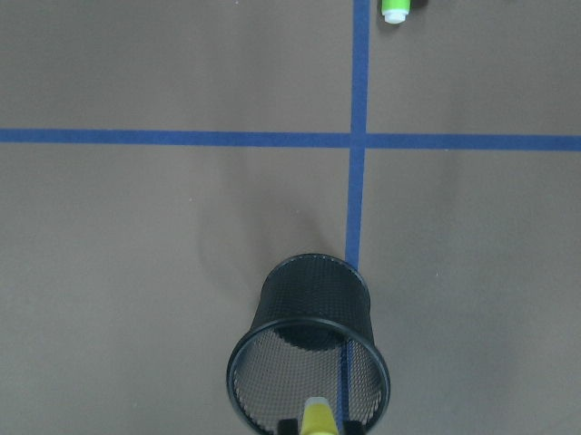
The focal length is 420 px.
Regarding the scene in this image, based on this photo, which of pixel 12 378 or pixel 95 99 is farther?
pixel 12 378

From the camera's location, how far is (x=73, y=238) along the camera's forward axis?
0.327 m

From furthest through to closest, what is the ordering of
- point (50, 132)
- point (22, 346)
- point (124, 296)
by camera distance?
point (22, 346), point (124, 296), point (50, 132)

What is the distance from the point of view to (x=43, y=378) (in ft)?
1.227

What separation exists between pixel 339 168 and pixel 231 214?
8.5 centimetres

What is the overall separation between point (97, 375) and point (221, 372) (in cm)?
11.1

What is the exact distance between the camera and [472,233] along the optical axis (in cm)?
29.5

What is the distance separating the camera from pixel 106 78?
11.28 inches

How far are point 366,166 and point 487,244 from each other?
0.103 metres

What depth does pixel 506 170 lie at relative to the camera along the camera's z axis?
0.279m

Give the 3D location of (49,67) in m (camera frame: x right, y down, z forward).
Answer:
(-0.165, -0.104, 0.288)

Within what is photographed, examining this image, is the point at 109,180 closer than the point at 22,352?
Yes

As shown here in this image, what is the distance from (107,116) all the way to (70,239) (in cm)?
10.4

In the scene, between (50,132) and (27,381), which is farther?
(27,381)

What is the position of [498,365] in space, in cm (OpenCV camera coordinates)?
(16.1, 11.3, 32.5)

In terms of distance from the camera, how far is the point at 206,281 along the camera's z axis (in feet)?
1.075

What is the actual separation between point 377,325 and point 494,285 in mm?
90

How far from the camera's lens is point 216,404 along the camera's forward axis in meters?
0.364

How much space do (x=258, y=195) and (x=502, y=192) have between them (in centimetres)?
16.7

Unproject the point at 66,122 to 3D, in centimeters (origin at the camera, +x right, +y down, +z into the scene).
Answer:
(-15.9, -6.9, 29.9)

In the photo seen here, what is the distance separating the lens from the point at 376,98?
0.897ft

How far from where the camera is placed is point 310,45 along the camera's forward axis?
0.267 meters

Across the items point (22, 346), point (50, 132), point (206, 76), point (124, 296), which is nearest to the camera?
point (206, 76)
